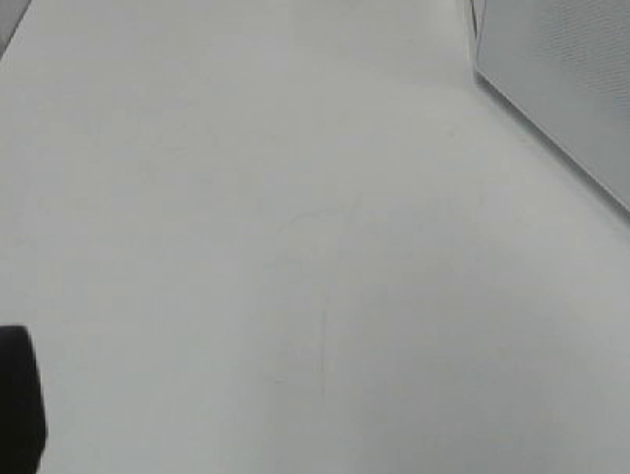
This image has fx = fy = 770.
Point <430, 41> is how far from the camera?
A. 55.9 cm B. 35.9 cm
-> A.
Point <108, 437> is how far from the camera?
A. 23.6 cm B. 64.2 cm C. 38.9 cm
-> C.
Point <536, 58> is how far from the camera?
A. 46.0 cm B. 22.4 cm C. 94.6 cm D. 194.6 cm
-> A.
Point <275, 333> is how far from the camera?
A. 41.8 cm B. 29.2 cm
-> A.
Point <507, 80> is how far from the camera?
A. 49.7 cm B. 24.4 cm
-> A.
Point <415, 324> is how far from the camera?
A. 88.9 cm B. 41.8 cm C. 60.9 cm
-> B.
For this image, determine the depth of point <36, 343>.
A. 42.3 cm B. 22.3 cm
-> A.
